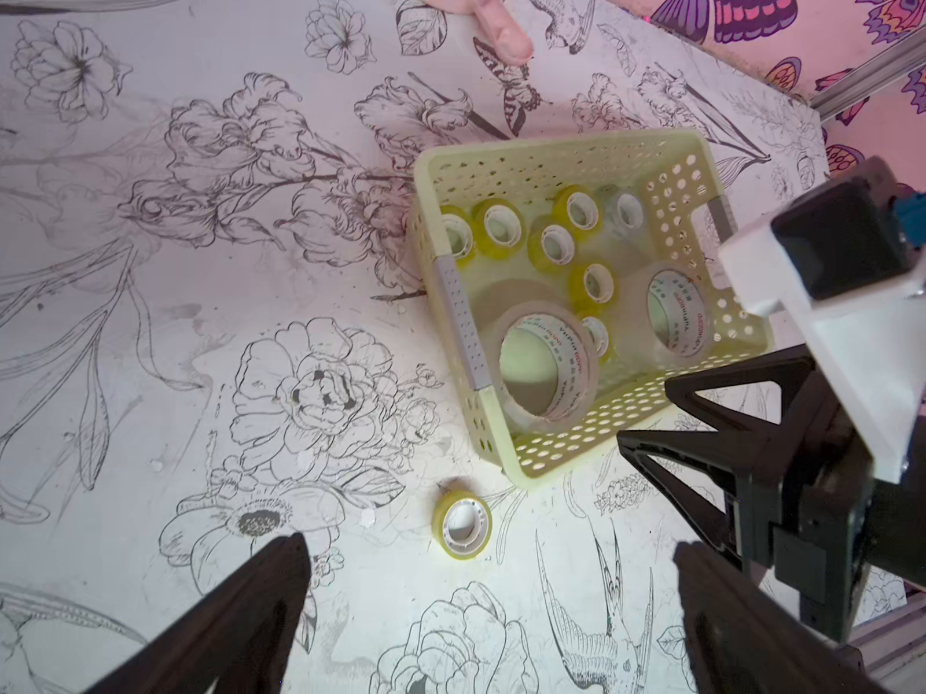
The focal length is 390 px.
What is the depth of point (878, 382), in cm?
12.3
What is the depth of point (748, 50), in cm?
57.3
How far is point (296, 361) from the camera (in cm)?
26.7
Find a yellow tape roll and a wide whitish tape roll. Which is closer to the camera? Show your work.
Yellow tape roll: pixel (460, 516), depth ~ 29.5 cm
Wide whitish tape roll: pixel (646, 340), depth ~ 34.0 cm
Compare the depths: 29.5 < 34.0
Answer: yellow tape roll
